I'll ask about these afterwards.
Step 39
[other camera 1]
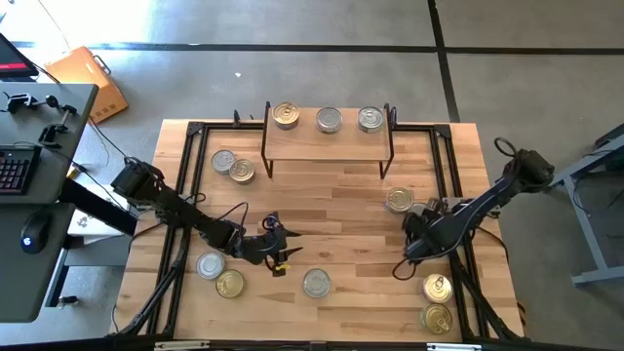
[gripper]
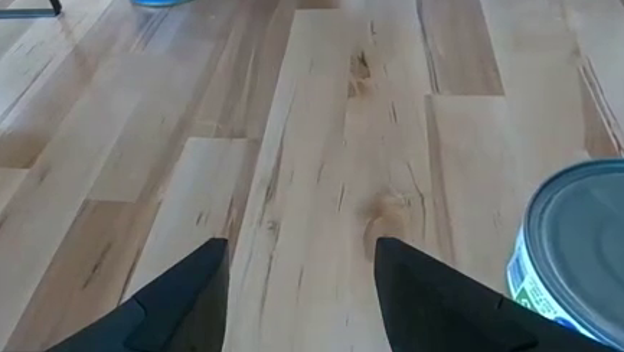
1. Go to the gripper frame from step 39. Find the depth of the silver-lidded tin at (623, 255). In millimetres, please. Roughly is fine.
166 millimeters.
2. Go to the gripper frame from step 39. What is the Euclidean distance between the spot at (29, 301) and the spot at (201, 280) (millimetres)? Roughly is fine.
162 millimeters.
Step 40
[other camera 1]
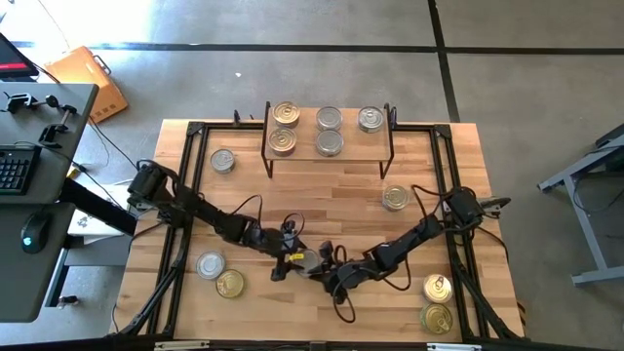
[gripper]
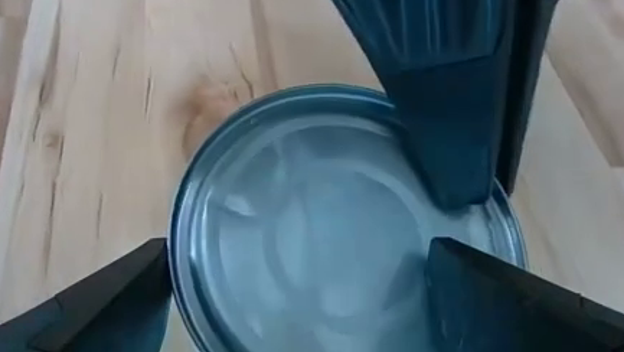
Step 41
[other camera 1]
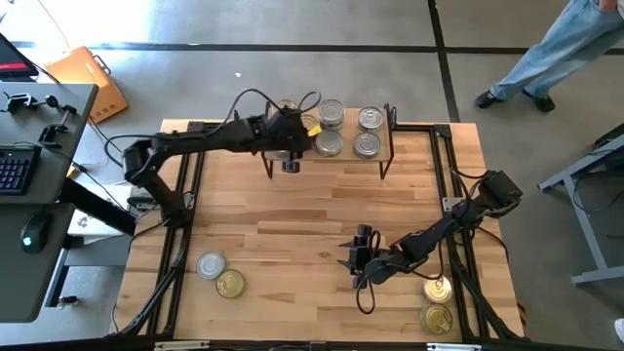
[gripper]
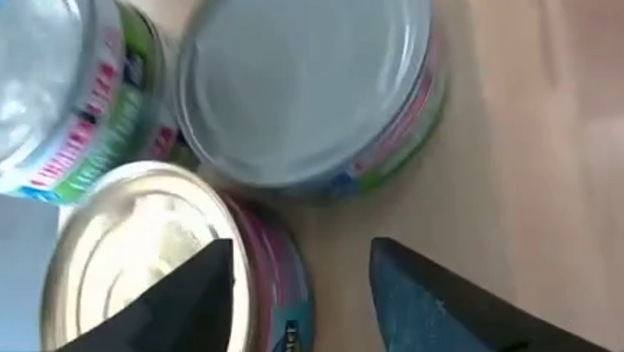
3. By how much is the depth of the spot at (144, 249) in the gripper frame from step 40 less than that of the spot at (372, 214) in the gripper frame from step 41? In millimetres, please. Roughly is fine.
210 millimeters.
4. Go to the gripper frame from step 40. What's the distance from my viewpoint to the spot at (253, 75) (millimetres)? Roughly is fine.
179 millimeters.
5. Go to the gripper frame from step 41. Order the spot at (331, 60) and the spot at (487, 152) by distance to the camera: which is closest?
The spot at (331, 60).
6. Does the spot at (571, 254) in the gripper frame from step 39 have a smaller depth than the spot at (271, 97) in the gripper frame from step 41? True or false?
False.
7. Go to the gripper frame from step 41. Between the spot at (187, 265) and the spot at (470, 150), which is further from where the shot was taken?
The spot at (470, 150).
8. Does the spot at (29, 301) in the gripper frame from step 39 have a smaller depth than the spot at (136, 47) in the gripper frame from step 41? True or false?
False.
